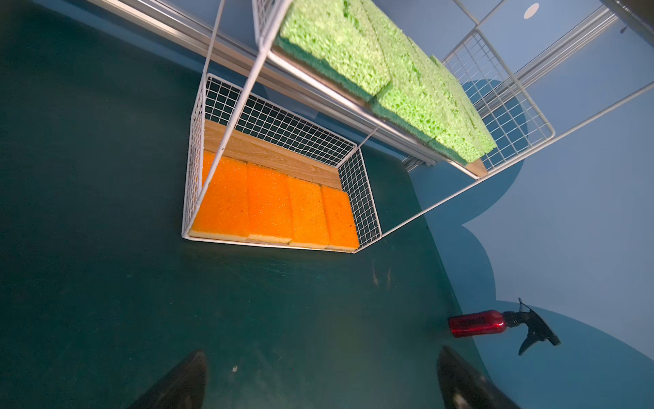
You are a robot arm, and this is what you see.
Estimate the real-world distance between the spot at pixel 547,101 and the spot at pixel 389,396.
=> 0.717 meters
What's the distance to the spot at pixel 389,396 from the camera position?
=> 0.376 meters
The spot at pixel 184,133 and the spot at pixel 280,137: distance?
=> 0.156 meters
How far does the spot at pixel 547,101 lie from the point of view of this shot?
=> 0.555 meters
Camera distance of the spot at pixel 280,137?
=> 0.425 meters
